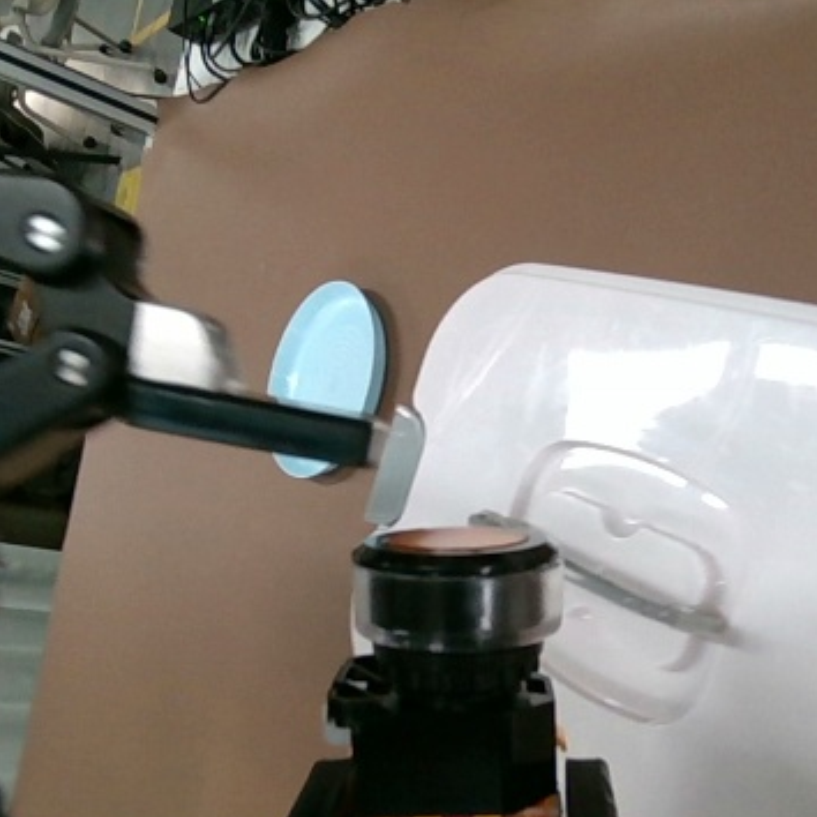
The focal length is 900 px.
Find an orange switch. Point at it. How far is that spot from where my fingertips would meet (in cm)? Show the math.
Where the fingertips would meet: at (459, 806), depth ≈ 16.4 cm
Orange switch: at (458, 617), depth ≈ 13.3 cm
Ahead = object depth − fingertip depth = 13.3 − 16.4 = -3.1 cm
Right of the fingertips ≈ 0.2 cm
Down from the fingertips ≈ -4.0 cm
Straight-line distance = √(ahead² + right² + down²) = √((-3.1)² + 0.2² + (-4.0)²) = 5.1 cm
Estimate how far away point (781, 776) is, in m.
0.294
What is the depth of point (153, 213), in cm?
128.4
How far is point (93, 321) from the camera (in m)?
0.150
